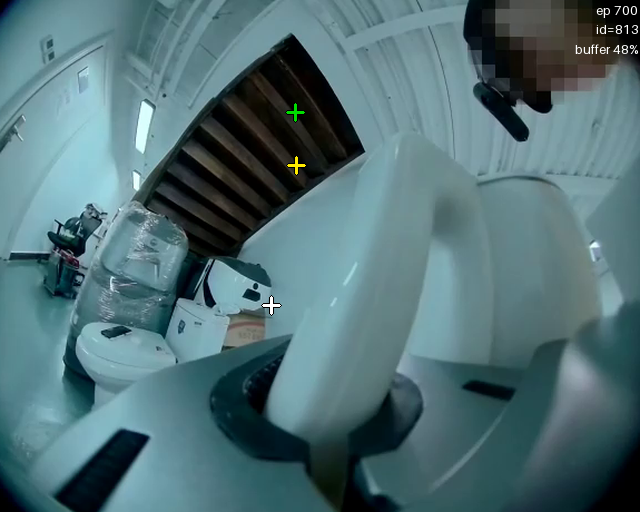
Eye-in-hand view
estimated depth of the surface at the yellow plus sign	1.6 m.
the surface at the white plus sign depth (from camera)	1.5 m.
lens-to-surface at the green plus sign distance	1.3 m.
